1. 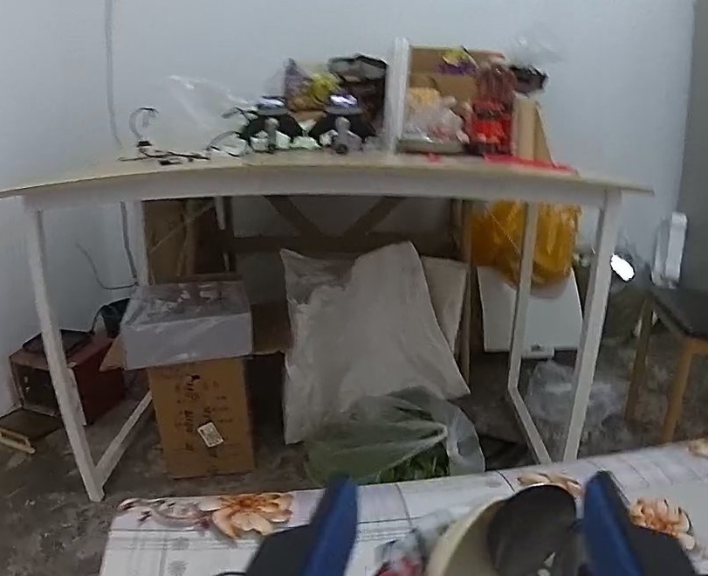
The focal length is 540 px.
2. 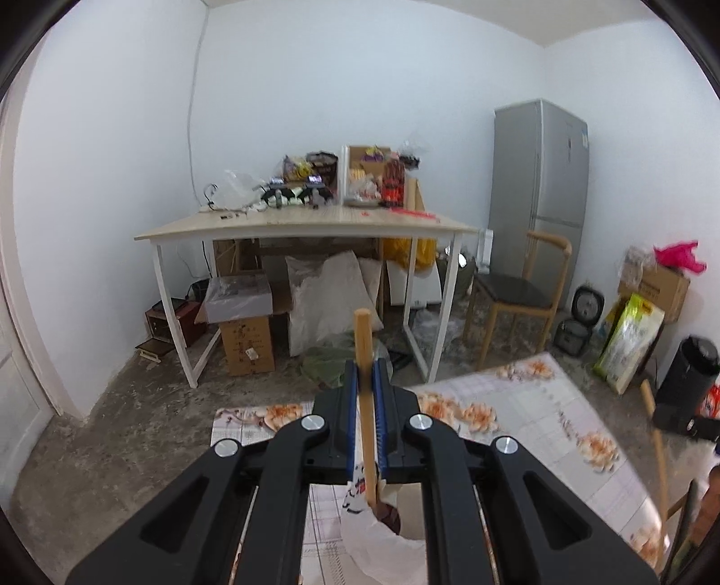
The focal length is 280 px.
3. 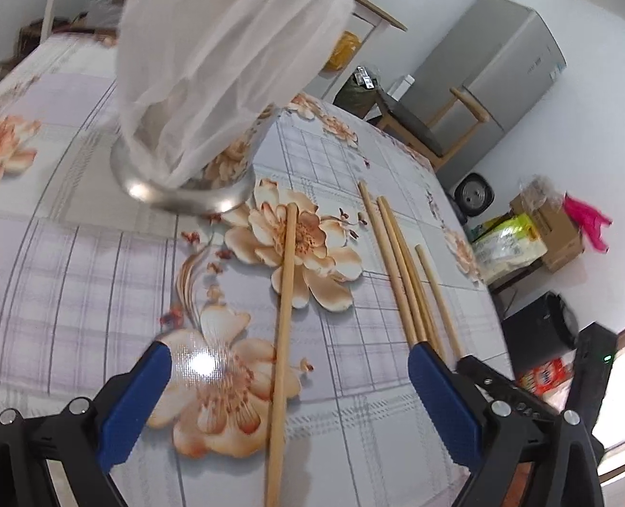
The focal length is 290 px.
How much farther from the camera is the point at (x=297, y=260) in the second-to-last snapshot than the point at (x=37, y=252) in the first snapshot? 0.50m
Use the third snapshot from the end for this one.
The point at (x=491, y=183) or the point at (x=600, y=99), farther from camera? The point at (x=600, y=99)
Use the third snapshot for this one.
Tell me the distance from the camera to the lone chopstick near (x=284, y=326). 0.17m
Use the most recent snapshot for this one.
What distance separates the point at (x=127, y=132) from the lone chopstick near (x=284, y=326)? 0.14m
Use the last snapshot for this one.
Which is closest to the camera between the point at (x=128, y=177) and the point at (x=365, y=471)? The point at (x=365, y=471)
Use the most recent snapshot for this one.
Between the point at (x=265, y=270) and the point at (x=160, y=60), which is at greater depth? The point at (x=265, y=270)
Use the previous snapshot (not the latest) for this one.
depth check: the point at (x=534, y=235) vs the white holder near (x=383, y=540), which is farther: The point at (x=534, y=235)
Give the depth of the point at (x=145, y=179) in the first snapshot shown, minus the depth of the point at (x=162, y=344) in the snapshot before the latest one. -0.43m
